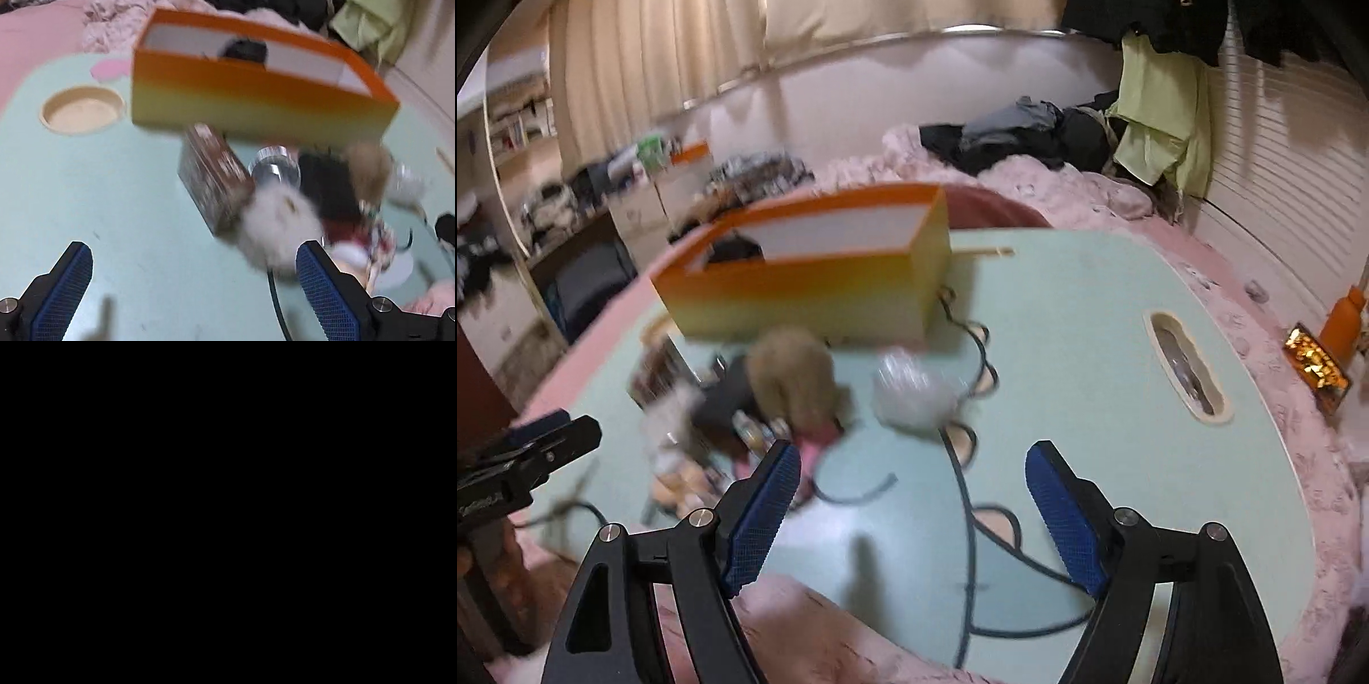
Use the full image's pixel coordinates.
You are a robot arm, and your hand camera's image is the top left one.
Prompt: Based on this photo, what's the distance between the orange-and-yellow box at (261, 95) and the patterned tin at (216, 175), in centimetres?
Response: 9.0 cm

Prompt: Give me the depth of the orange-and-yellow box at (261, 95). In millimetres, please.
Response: 208 mm

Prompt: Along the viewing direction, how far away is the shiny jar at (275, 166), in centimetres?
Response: 18.7 cm

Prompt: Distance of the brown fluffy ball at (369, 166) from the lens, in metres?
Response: 0.172 m

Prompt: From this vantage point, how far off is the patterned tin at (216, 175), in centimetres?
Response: 15.1 cm

